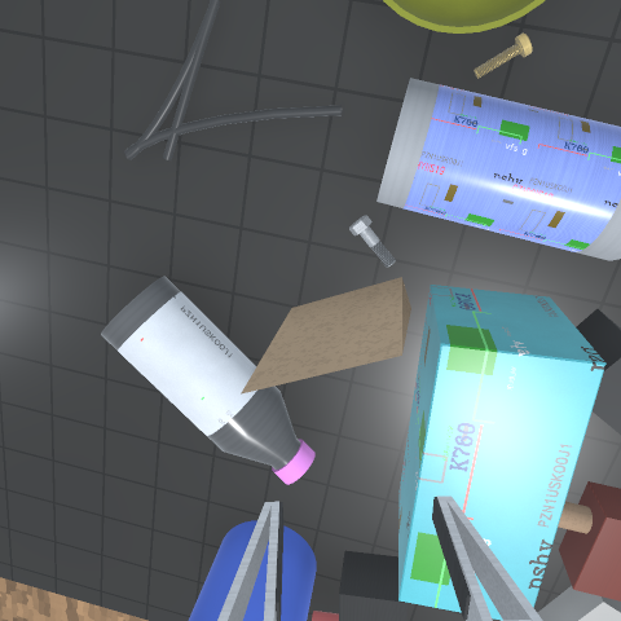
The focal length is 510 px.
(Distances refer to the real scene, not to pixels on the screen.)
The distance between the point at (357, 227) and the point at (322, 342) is 8.5 cm.
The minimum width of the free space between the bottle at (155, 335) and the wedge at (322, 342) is 3.4 cm.
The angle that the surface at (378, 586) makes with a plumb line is 0°.
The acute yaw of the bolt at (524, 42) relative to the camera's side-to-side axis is 31°.
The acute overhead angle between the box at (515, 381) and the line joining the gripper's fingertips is 85°.
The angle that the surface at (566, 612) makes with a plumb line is 0°.
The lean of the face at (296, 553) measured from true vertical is 0°.
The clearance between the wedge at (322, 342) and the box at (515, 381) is 1.0 cm.
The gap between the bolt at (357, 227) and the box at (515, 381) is 2.8 cm.
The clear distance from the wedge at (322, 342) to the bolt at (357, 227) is 1.1 cm.
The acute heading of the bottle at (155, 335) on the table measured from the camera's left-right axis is 46°.
